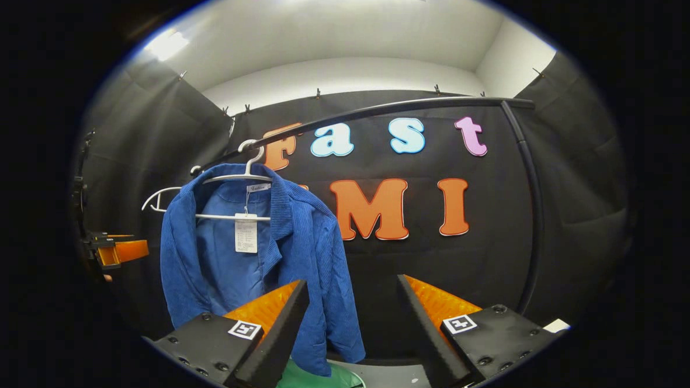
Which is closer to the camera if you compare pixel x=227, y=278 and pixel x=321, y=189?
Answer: pixel x=227, y=278
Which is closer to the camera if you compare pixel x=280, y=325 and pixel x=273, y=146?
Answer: pixel x=280, y=325
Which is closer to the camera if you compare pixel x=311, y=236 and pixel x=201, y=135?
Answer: pixel x=311, y=236
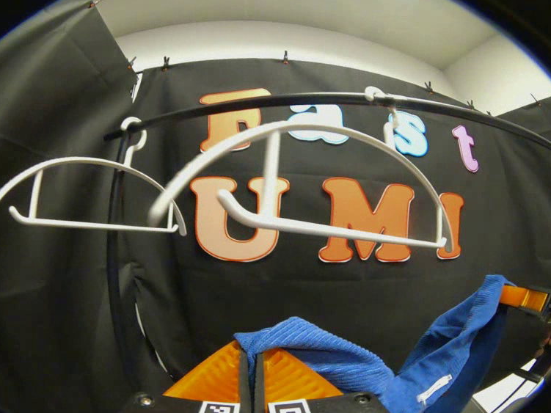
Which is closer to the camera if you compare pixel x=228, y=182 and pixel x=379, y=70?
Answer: pixel x=228, y=182
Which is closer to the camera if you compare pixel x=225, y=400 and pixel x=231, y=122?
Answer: pixel x=225, y=400
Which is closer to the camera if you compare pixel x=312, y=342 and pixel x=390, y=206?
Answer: pixel x=312, y=342
